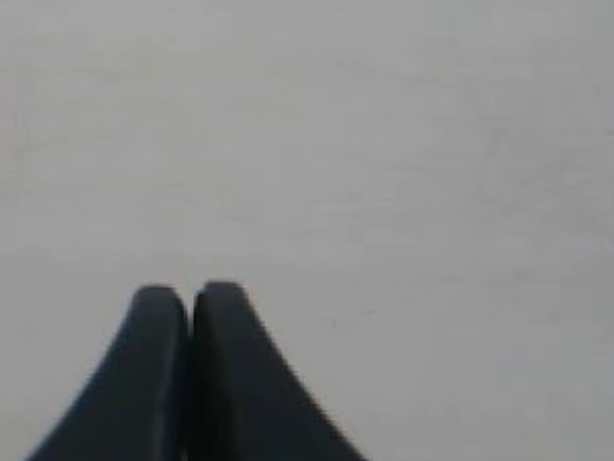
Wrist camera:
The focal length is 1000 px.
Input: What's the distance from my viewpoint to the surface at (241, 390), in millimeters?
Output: 93 millimeters
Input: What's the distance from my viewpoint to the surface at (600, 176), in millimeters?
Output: 426 millimeters
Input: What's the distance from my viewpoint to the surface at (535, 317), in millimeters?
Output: 368 millimeters
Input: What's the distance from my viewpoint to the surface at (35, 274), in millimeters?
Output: 368 millimeters
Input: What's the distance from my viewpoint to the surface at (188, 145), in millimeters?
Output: 427 millimeters
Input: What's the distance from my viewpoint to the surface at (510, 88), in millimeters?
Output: 470 millimeters
